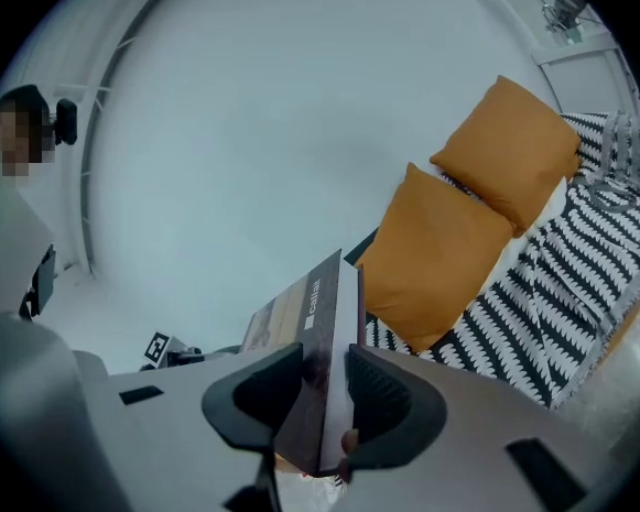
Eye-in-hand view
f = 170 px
camera to the surface at (x=372, y=172) distance pls Maybe 55.1 cm.
If I'm looking through this camera, how far away is the surface at (x=216, y=309)? Close to 98.5 cm.
So how far away from us is the book at (x=320, y=340) in this picture? The book at (x=320, y=340) sits about 10.7 cm away.
the depth at the surface at (x=210, y=249)? Somewhere near 77.8 cm.
what depth is the surface at (x=342, y=213) at About 63.4 cm from the camera.
what depth is the surface at (x=301, y=273) at It's about 78.0 cm away.
How much is the distance from the surface at (x=301, y=273) to the surface at (x=210, y=249)? approx 49.4 cm
